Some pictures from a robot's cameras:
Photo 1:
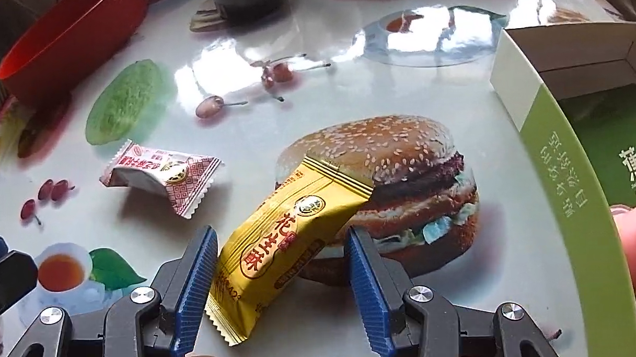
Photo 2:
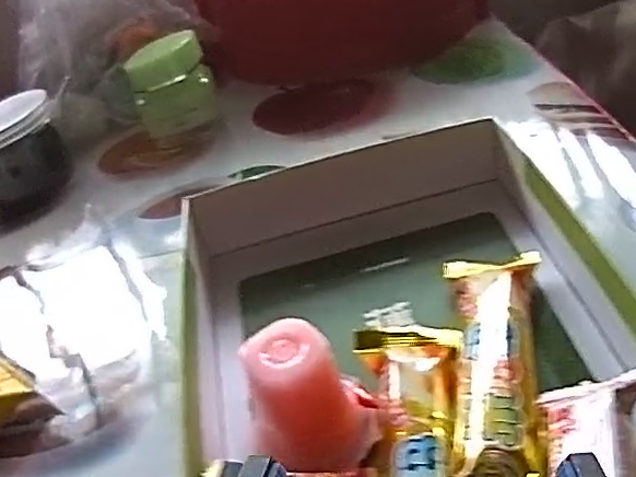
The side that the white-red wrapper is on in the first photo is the left.
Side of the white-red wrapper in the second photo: right.
